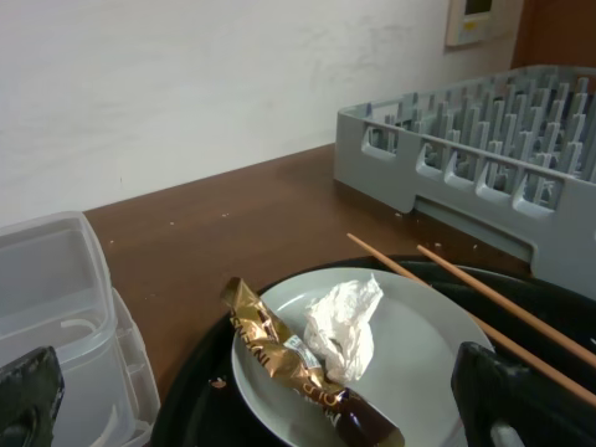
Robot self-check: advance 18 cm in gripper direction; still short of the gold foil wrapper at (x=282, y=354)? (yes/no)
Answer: no
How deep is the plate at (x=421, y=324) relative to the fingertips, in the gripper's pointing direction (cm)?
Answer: 19.5 cm
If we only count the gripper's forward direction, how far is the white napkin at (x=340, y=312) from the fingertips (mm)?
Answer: 169 mm
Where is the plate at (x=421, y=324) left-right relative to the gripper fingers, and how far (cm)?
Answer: right 13.5 cm
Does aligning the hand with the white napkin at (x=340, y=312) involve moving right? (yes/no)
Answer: yes
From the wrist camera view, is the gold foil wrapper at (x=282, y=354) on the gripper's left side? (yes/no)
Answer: no
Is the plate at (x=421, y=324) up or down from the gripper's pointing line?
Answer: down
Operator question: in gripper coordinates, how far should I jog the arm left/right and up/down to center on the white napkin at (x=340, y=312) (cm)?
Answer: right 6.0 cm, then down 11.8 cm
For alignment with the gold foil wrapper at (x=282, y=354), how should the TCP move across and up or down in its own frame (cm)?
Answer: right 1.6 cm, then down 13.5 cm
